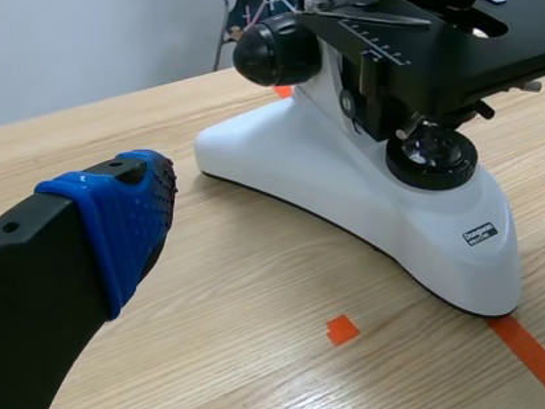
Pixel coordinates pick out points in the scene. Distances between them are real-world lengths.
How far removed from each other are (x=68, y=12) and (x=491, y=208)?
1387 mm

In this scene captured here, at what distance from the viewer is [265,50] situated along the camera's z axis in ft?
1.22

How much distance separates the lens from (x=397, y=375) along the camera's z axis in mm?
327

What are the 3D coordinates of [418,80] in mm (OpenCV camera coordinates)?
(69, -58, 236)

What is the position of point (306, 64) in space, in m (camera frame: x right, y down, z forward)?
(0.025, -0.104, 0.380)

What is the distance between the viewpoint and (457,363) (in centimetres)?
32.8

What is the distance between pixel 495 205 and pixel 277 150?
0.17 meters

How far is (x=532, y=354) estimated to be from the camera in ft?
1.07

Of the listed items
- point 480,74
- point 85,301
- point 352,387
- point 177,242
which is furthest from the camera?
point 177,242

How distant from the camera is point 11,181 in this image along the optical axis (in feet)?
1.64

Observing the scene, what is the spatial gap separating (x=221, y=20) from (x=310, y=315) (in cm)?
147.3

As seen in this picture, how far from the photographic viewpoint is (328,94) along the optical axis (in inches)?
15.59

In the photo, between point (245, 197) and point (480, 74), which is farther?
point (245, 197)

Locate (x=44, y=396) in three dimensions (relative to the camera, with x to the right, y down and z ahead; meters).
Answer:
(-0.035, 0.030, 0.087)

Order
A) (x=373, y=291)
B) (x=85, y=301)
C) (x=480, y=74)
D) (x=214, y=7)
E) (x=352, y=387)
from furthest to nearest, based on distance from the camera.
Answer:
(x=214, y=7) > (x=373, y=291) > (x=352, y=387) > (x=480, y=74) > (x=85, y=301)

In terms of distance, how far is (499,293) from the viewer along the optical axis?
1.090ft

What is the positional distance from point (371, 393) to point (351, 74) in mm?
216

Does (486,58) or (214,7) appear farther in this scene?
(214,7)

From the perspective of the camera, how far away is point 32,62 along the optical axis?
145.0 cm

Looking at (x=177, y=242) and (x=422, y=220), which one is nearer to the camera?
(x=422, y=220)

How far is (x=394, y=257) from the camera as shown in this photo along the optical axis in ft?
1.23

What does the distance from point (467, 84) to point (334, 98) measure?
167 mm

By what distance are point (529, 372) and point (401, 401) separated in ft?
0.28
